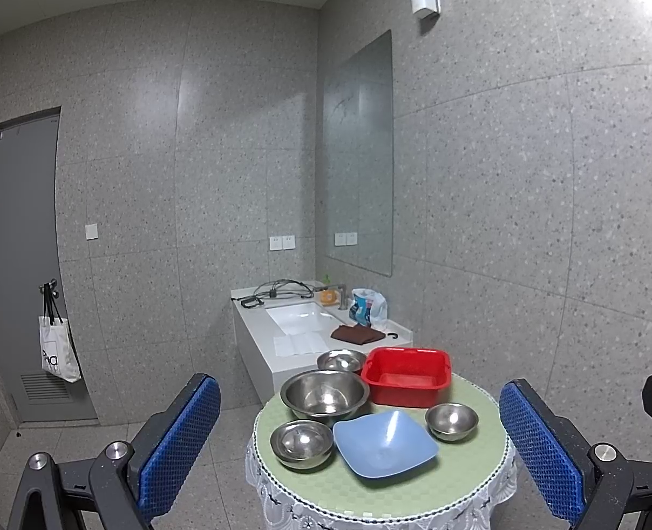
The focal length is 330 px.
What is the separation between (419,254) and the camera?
3.720 feet

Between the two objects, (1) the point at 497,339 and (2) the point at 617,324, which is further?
(1) the point at 497,339

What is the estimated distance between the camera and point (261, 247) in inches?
83.84

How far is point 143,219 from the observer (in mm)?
1852

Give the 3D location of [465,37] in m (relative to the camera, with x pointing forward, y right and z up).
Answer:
(0.781, 0.402, 0.702)

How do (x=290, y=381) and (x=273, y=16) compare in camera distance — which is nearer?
(x=290, y=381)

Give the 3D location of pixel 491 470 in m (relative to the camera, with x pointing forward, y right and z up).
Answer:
(0.518, 0.322, -0.415)

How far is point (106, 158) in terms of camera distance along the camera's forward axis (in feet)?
5.61

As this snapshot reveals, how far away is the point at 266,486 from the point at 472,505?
401mm

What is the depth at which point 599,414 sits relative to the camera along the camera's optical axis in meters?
0.48

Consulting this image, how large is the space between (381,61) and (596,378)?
1.41 metres

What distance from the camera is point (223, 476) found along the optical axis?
1457mm

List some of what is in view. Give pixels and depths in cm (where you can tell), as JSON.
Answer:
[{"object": "small round table", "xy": [471, 467], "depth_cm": 53.8}, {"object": "grey door", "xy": [18, 256]}, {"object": "red plastic tub", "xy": [406, 376], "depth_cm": 99.1}, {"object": "blue square plate", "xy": [385, 443], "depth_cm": 63.6}, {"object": "hanging tote bag", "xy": [58, 351]}, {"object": "brown cloth", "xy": [355, 335], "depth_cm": 143.6}]

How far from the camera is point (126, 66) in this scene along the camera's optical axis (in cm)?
163.7

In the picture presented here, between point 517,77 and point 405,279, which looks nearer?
point 517,77

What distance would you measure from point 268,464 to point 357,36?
184.2 cm

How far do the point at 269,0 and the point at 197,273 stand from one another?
6.522 ft

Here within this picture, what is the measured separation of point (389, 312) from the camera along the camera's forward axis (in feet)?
4.45
